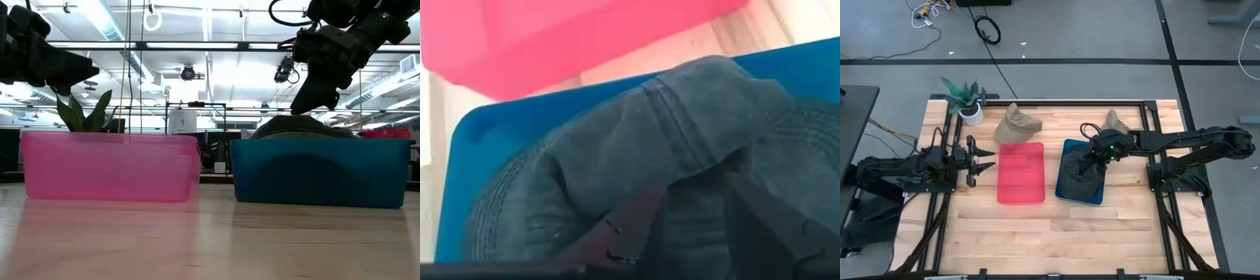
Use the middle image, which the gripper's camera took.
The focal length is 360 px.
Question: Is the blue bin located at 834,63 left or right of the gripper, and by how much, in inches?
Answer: 3.3 inches right

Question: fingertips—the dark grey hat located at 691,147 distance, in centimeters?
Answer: approximately 2.9 centimeters

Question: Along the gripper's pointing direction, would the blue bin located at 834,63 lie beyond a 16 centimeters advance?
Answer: no

